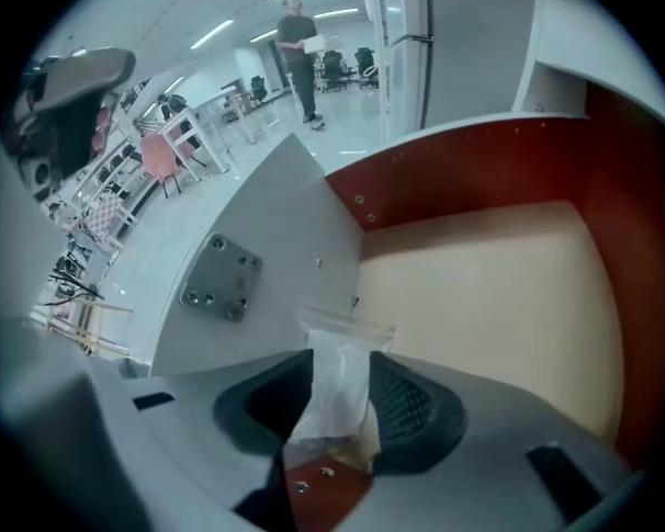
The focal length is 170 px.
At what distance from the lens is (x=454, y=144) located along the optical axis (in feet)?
0.30

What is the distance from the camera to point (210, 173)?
65.83 inches

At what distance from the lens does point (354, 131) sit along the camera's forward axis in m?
1.47

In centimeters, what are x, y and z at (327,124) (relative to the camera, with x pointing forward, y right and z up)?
(169.1, -7.7, 174.3)

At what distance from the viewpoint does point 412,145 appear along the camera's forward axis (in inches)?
4.22

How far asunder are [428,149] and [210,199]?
6.118 feet

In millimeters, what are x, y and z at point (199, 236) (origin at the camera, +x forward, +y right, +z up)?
(1118, -1060, 241)

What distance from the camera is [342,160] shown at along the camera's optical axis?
1.20 metres

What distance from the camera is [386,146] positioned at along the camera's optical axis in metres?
0.12

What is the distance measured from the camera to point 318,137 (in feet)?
4.98

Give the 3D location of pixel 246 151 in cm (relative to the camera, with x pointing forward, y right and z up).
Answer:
(173.3, -108.9, 143.4)

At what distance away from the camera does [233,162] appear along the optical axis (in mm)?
1639

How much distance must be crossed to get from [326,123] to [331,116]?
28.7cm

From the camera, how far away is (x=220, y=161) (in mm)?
1365
